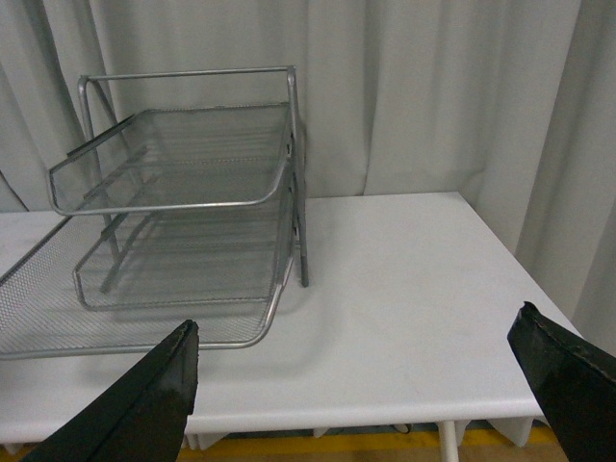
Q1. Need depth of the spot at (432,173) from the camera. Spell it out.
A1. seventy-four centimetres

Q2. Based on this photo, what's the distance between the spot at (551,269) and the spot at (16,131)? Spell it out.
A2. one hundred two centimetres

Q3. Estimate how far from the lens the spot at (551,269) is. Spell it out.
A3. seventy-five centimetres

Q4. From where this photo was taken, how far away is the spot at (359,383)? Spell it out.
A4. thirty-nine centimetres

Q5. I'd like the distance from the camera to the spot at (16,131). Spell it out.
A5. sixty-five centimetres

Q6. What's the camera's distance to the spot at (493,299)? Spell it out.
A6. forty-nine centimetres

